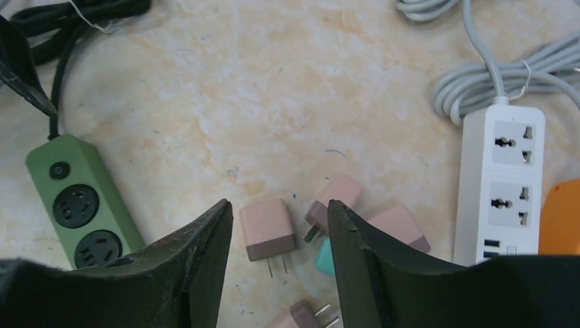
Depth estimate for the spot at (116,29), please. 31.9 centimeters.
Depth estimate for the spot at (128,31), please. 31.8 centimeters.
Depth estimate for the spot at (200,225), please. 10.6 centimeters.
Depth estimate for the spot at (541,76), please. 27.3 centimeters.
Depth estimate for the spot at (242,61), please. 31.1 centimeters.
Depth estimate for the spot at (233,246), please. 26.4 centimeters.
